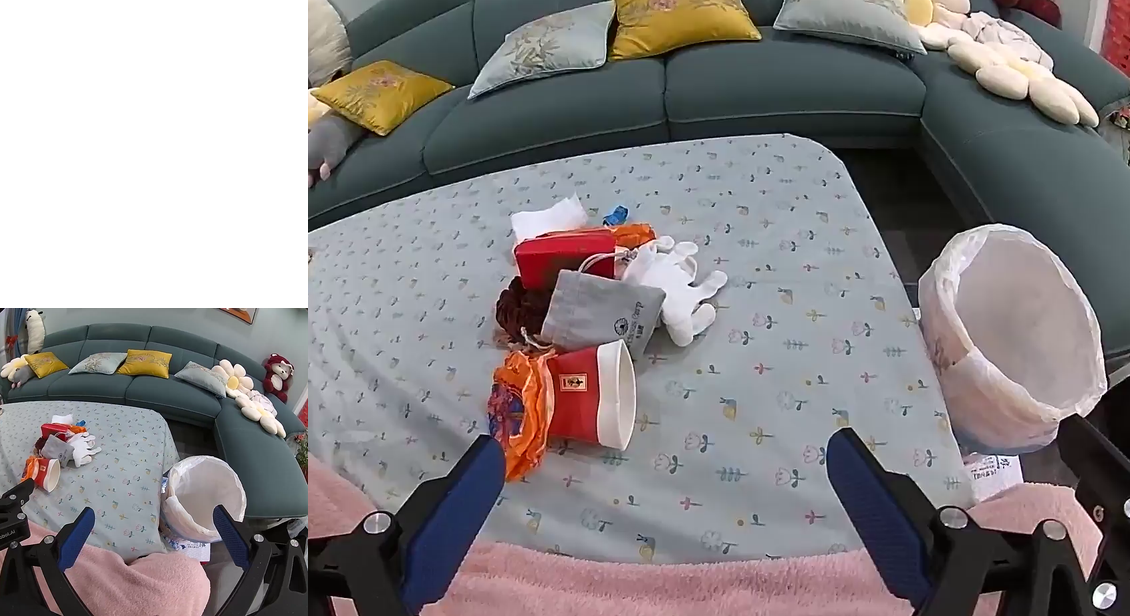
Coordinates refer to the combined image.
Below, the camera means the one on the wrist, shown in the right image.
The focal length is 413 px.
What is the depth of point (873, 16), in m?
0.802
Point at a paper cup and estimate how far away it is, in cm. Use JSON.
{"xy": [595, 400], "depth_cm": 32.9}
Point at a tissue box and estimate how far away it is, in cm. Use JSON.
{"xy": [561, 260], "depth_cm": 36.1}
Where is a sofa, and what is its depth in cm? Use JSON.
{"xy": [728, 96], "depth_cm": 88.8}
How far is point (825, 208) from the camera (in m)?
0.473
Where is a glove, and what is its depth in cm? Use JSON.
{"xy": [681, 284], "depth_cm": 39.7}
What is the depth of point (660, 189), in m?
0.541
